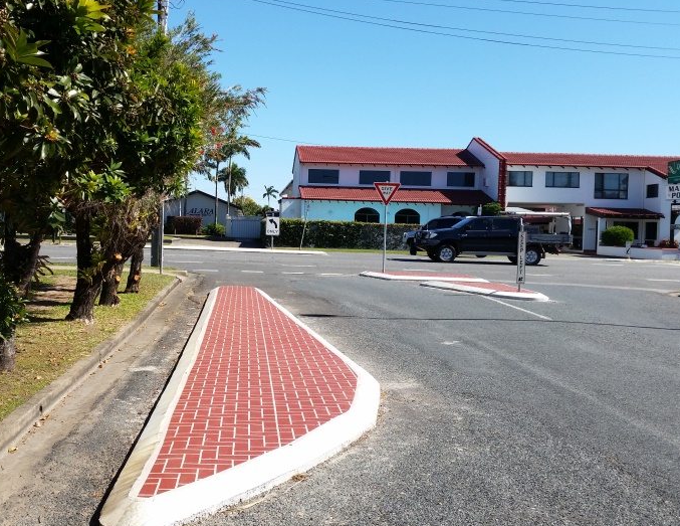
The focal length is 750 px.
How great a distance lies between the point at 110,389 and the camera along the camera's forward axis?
795 cm

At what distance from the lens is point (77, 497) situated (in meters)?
4.89

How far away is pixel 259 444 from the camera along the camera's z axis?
5.59 metres

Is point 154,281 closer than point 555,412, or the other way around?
point 555,412

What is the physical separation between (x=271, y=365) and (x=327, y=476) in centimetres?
359

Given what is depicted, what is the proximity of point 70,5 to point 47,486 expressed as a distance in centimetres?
332

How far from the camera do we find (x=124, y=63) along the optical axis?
6424mm

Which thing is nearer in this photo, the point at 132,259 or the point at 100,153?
the point at 100,153

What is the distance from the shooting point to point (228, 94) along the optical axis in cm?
1847

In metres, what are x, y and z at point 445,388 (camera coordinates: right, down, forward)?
(1.12, 1.33, 7.93)

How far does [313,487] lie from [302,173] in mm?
49100

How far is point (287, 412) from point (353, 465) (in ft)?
4.15

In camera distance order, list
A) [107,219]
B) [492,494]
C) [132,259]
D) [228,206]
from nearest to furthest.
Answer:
1. [492,494]
2. [107,219]
3. [132,259]
4. [228,206]

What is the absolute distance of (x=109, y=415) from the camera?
6.87 m

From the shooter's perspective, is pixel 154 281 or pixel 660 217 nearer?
pixel 154 281

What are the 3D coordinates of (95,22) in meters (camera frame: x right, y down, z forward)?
(-1.78, -1.75, 5.44)

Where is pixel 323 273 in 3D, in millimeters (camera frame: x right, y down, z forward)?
(-516, 323, 24046)

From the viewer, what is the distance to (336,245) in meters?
46.0

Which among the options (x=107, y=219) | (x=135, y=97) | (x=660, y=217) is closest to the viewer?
(x=135, y=97)

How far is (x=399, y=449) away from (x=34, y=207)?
3539 mm

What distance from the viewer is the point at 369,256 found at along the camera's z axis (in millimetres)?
35127

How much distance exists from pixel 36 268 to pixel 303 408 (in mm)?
4368

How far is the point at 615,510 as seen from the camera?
460cm
